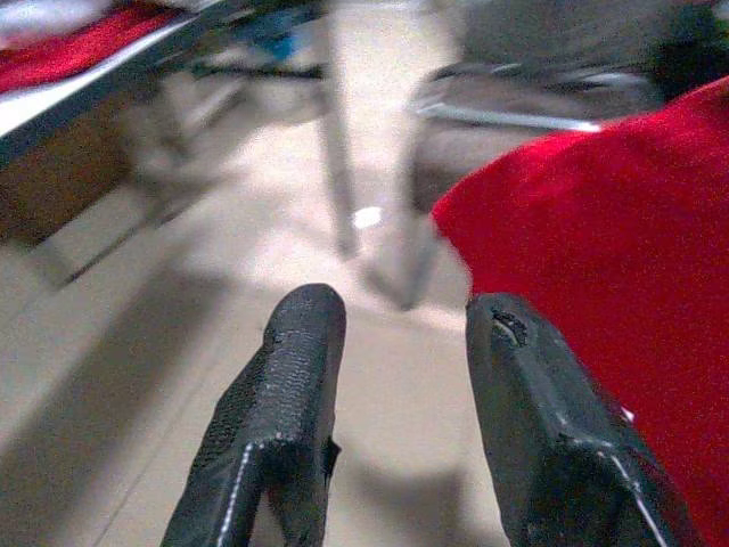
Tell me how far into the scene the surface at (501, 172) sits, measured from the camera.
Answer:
The surface at (501, 172) sits about 35.6 cm away.
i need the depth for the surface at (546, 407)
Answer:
Estimated at 6.2 cm.
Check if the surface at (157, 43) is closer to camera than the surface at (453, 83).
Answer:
Yes.
